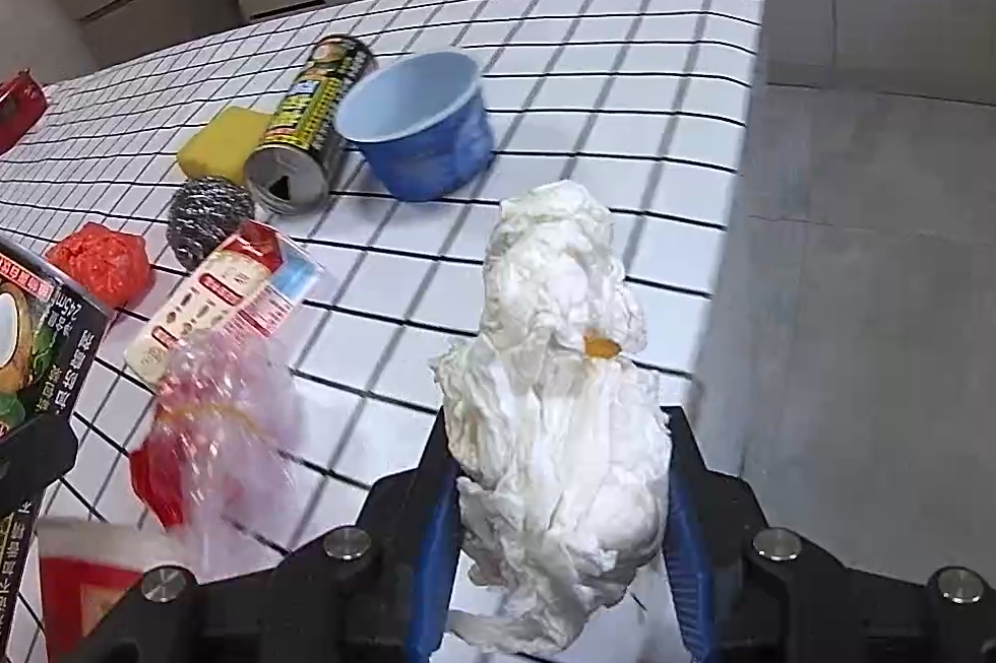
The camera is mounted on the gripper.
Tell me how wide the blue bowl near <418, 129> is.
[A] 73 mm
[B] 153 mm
[A] 73 mm
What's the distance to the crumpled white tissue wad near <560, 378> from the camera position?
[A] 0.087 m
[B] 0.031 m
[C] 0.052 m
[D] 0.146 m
[A] 0.087 m
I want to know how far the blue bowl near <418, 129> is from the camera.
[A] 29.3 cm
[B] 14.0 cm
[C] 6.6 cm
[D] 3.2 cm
[A] 29.3 cm
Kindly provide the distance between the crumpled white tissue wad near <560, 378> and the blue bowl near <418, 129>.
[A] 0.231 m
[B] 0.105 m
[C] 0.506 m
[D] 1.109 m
[A] 0.231 m
